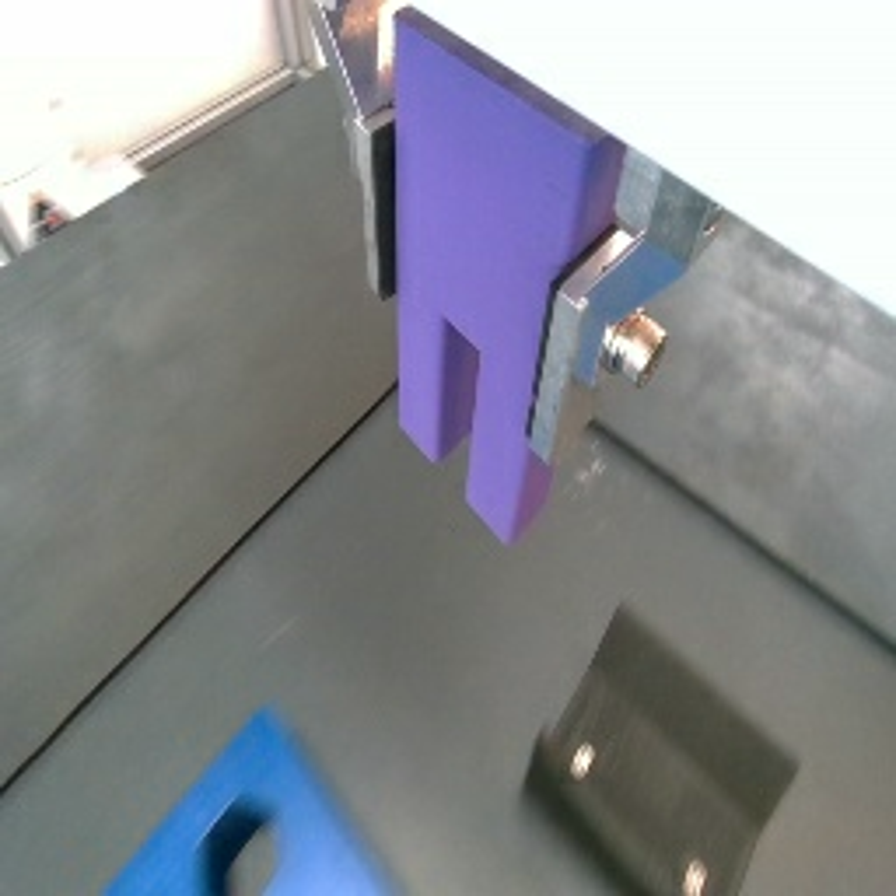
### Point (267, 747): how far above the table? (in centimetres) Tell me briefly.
It's 5.0 cm up.

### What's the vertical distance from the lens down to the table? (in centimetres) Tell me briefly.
The camera is at 37.4 cm.

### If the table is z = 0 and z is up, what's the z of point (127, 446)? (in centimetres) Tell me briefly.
Its height is 7.6 cm.

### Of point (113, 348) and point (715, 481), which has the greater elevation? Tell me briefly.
It's point (113, 348).

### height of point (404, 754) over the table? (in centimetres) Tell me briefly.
It's 0.0 cm up.

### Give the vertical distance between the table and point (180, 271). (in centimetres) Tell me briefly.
It's 12.2 cm up.

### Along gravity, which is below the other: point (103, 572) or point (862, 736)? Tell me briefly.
Point (862, 736) is lower.

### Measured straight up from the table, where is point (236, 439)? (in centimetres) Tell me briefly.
It's 4.3 cm up.

